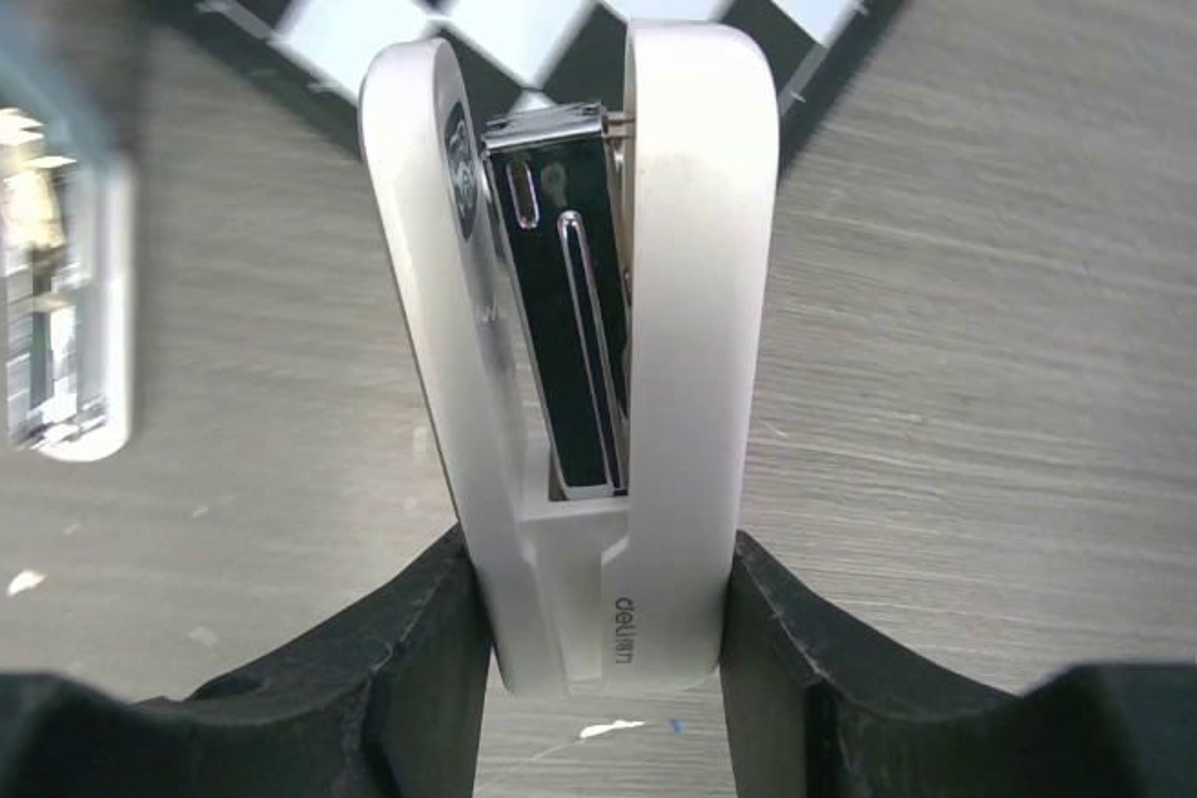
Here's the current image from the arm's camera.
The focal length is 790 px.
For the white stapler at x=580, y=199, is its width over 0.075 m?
Nope.
